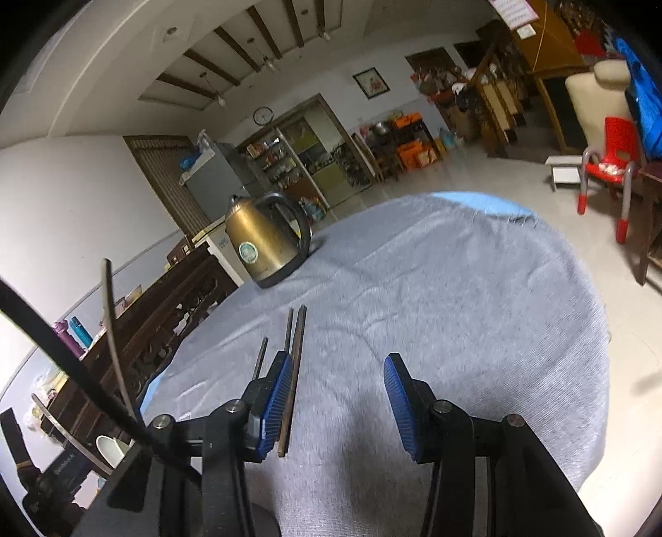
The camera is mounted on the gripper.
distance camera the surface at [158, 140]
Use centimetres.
I'd estimate 237.3 centimetres.
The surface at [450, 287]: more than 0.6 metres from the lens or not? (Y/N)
N
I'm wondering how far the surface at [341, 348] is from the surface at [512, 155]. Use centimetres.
It's about 298.8 centimetres.
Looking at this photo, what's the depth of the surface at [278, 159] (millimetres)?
The camera is 4295 millimetres from the surface at [278, 159].
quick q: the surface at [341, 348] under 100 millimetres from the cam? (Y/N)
N
